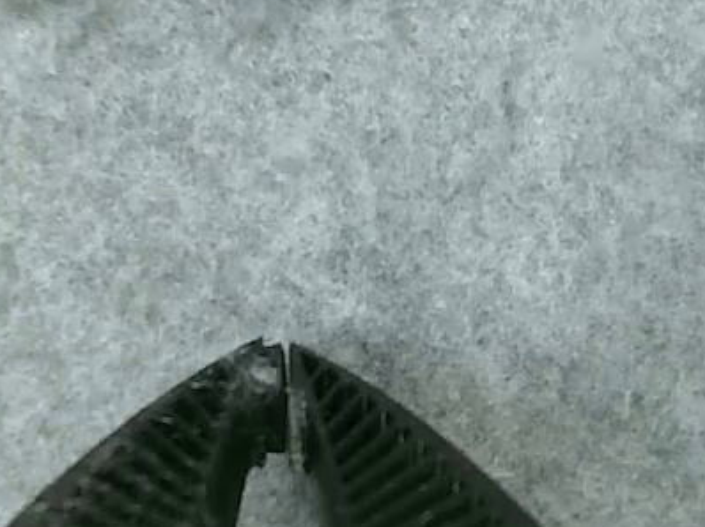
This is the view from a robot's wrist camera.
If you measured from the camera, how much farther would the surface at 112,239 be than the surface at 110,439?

Approx. 26mm

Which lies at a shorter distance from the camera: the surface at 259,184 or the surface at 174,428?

The surface at 174,428

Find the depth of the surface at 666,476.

Approx. 142mm

